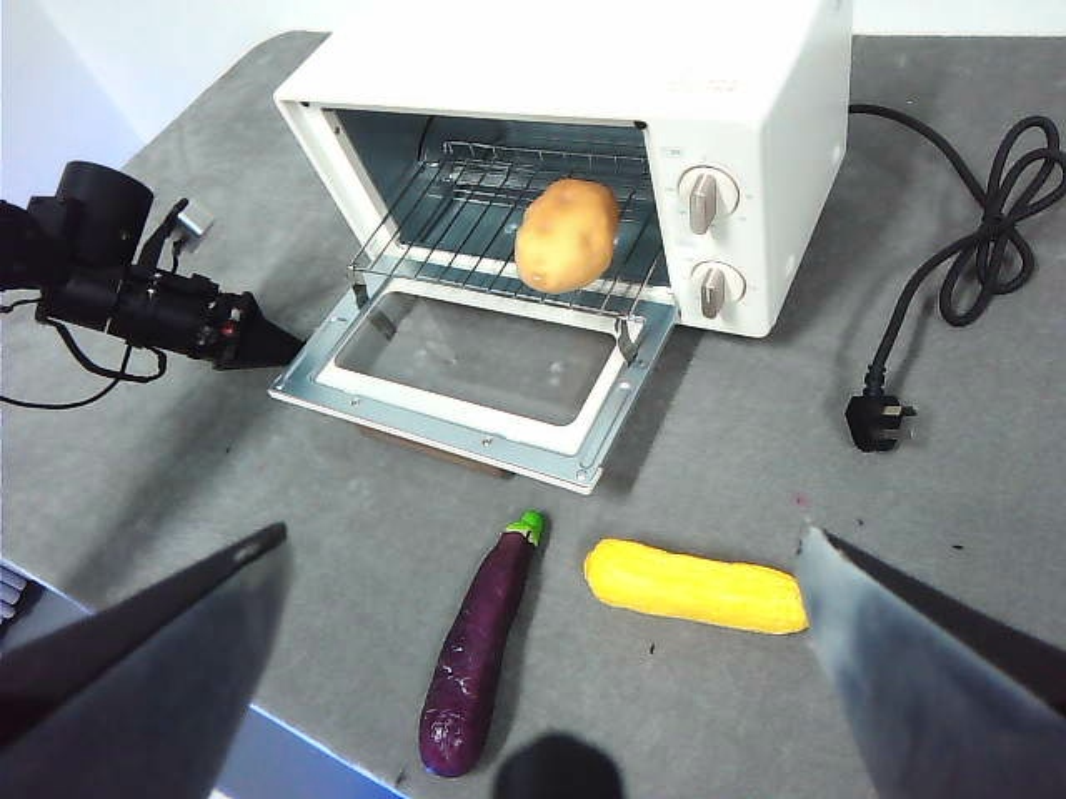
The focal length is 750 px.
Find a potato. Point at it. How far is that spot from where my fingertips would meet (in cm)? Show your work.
Where the fingertips would meet: at (545, 542), depth ≈ 13.4 cm
Potato: at (565, 237), depth ≈ 48.3 cm
Forward = object depth - fingertip depth = 48.3 - 13.4 = 34.9 cm
Right of the fingertips ≈ 1.2 cm
Down from the fingertips ≈ -12.9 cm
Total distance = √(forward² + right² + down²) = √(34.9² + 1.2² + (-12.9)²) = 37.2 cm
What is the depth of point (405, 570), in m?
0.514
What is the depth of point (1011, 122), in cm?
62.8
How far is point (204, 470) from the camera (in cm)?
61.8
